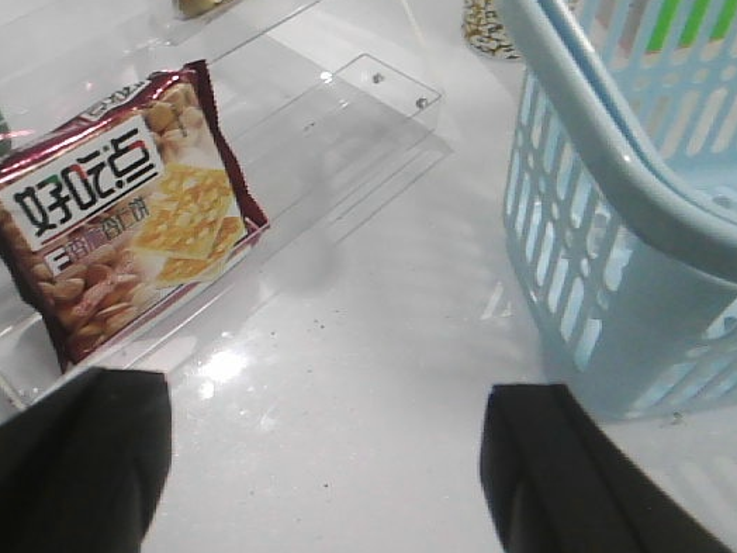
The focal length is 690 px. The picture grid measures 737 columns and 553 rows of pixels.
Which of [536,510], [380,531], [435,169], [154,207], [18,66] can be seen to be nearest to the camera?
[536,510]

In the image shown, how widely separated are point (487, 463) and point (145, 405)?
54 millimetres

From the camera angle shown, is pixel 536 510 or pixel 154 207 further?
pixel 154 207

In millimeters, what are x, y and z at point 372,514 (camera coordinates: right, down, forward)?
(2, 120, 351)

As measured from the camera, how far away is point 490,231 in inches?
18.57

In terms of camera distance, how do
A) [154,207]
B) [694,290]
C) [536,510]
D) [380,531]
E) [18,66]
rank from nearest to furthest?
[536,510], [694,290], [380,531], [154,207], [18,66]

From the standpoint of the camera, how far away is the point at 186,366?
398 mm

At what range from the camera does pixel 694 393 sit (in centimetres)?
36.2

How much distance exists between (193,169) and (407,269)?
15.1 cm

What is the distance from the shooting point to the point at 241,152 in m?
0.512

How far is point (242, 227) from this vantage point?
424 mm

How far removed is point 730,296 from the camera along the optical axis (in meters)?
0.268

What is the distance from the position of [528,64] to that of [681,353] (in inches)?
5.67

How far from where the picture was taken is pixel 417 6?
642mm

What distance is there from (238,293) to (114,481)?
351mm

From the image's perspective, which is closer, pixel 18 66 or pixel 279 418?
pixel 279 418

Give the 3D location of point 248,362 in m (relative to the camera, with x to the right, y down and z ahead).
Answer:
(-0.070, 0.050, 0.402)

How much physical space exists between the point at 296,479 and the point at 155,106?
20.6 cm

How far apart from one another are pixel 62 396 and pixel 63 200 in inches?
10.26

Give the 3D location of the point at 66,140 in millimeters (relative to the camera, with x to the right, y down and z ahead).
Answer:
(-147, -66, 330)

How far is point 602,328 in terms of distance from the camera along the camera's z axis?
334 millimetres

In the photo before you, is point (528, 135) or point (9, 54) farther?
point (9, 54)

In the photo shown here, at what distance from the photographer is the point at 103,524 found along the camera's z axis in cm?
7.7
